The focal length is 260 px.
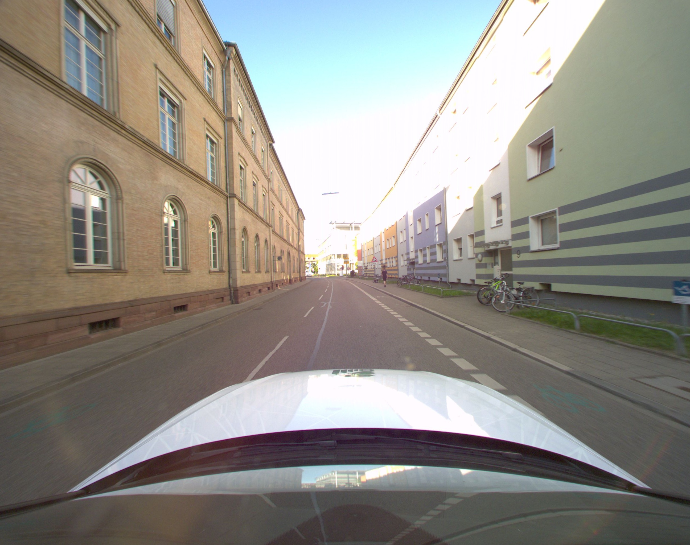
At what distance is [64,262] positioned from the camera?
5765mm

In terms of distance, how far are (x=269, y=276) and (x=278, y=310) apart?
11.4 metres

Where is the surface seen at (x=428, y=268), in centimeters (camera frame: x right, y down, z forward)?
(660, -17, 2165)

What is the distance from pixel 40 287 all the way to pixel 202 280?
614 centimetres

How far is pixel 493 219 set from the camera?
12.6 meters

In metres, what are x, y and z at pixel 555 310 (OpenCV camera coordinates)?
(5.90, 1.11, 7.38)

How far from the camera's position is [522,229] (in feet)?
34.0

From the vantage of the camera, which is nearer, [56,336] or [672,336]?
[672,336]

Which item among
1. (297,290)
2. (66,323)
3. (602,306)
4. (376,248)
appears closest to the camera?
(66,323)

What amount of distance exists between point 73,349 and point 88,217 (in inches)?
129

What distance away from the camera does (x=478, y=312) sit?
893 cm

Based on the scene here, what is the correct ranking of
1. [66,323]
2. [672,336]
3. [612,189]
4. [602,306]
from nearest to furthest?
1. [672,336]
2. [66,323]
3. [612,189]
4. [602,306]

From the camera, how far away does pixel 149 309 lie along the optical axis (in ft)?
26.9

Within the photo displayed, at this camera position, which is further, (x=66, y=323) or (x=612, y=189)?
(x=612, y=189)

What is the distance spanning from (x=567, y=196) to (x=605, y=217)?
1.46m

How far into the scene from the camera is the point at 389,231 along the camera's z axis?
1446 inches

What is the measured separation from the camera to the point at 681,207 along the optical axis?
18.2ft

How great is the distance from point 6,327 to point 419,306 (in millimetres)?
11451

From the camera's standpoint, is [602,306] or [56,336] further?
[602,306]

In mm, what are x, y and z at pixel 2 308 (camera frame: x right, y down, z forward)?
(-6358, 686, 4728)

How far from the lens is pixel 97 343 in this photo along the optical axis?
629cm

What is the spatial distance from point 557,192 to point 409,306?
6.69 meters

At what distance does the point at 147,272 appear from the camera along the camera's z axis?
8247mm
